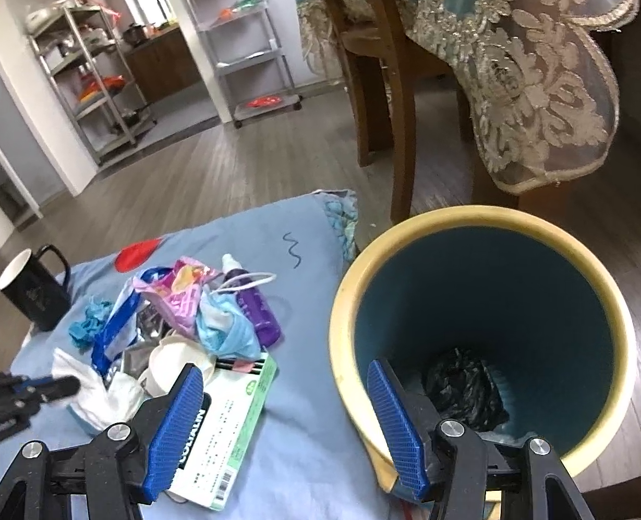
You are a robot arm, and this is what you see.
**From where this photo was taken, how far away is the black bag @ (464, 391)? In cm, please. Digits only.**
36.9

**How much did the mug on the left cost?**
Can't tell from the photo

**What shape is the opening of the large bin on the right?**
Round, like a circle

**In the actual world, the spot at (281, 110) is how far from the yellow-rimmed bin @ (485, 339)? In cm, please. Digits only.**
144.9

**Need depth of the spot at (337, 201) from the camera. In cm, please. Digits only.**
44.5

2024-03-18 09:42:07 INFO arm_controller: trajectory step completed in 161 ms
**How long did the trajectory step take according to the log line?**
The trajectory step took 161 ms.

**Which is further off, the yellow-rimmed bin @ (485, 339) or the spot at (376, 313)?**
yellow-rimmed bin @ (485, 339)

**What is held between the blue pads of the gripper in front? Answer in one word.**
Nothing

